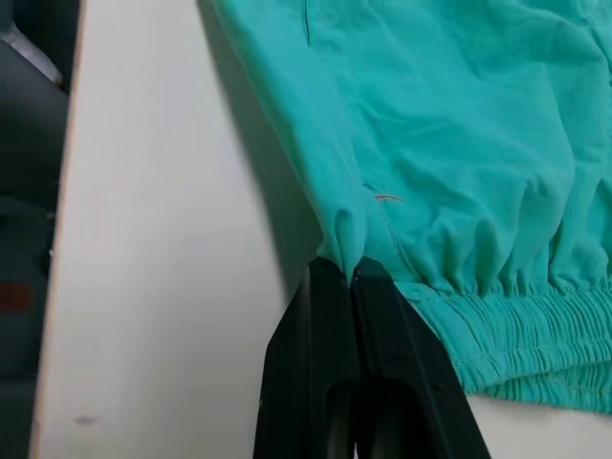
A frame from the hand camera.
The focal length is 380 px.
From where the picture was taken, the gathered waistband at column 516, row 325 is about 10.5 cm away.
Point column 206, row 43 lies at a distance from the gathered waistband at column 516, row 325 of about 14.1 cm.
The estimated distance from point column 511, row 80 to point column 228, row 238 is 13.1 cm.
Between point column 228, row 238 and point column 511, row 80, the one lying at greater depth is point column 511, row 80.
The camera sees point column 206, row 43 at a depth of 14.1 cm.
From the viewpoint of this photo, point column 571, row 94 is 15.5 cm away.
In camera coordinates, point column 523, row 261 has a depth of 11.3 cm.
The z-distance from the camera to point column 305, row 140 is 9.6 cm.
